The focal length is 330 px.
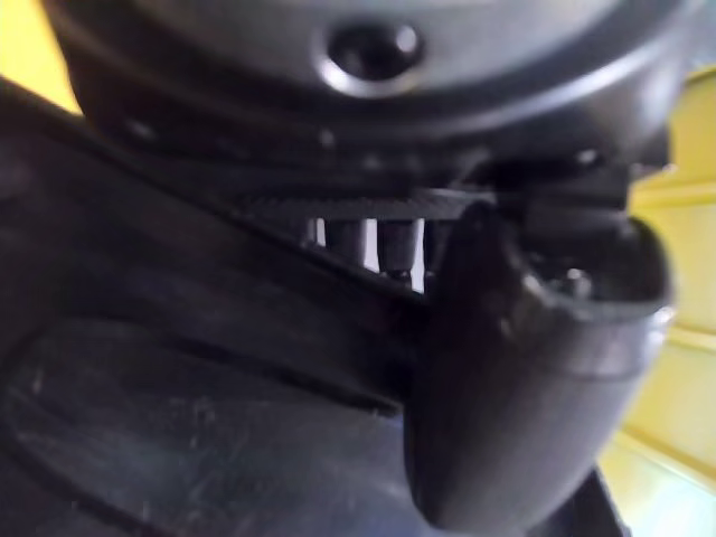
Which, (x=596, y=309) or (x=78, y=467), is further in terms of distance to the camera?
(x=78, y=467)

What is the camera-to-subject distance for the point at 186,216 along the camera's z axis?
0.07 meters

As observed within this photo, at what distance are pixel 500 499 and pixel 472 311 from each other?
0.04 metres

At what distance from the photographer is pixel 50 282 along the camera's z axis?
73 millimetres

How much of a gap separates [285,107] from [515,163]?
34mm

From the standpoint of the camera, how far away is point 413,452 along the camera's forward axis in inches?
2.74

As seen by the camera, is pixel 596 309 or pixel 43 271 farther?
pixel 43 271

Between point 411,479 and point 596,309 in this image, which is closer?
point 596,309

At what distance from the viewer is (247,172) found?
55 millimetres

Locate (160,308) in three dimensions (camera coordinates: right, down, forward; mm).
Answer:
(-49, 5, 78)

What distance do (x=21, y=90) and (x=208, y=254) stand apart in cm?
4.7

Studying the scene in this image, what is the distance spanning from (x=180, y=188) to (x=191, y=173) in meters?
0.01

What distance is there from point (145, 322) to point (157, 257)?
0.62 inches

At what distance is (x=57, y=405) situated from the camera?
0.244ft

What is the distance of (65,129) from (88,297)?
35mm

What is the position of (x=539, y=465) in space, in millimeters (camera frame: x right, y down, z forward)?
(28, 30, 56)

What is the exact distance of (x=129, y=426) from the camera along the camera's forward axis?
78 millimetres

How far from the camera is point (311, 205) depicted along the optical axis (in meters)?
0.07

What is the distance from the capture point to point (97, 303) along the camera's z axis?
0.08m

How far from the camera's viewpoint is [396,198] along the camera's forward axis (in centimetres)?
5.9

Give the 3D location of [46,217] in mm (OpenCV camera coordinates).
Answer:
(-69, -15, 71)
